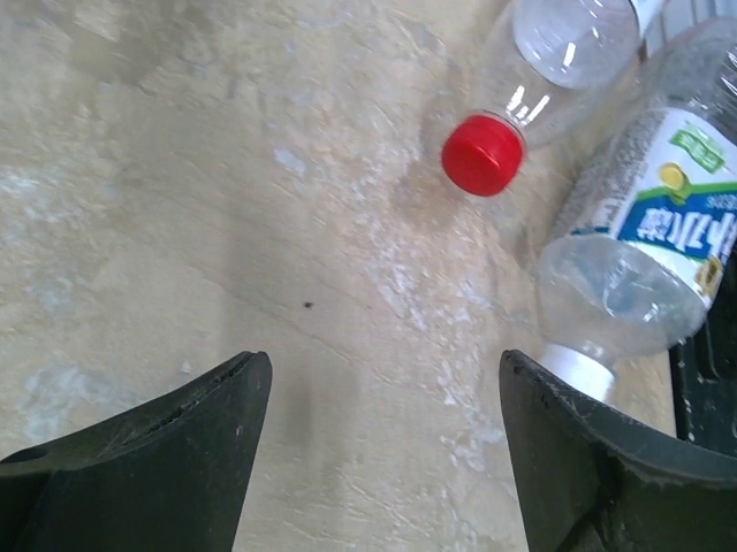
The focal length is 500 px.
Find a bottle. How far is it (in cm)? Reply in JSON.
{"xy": [632, 263], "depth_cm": 19.1}
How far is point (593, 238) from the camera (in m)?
0.200
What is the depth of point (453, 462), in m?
0.215
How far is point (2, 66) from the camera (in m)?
0.178
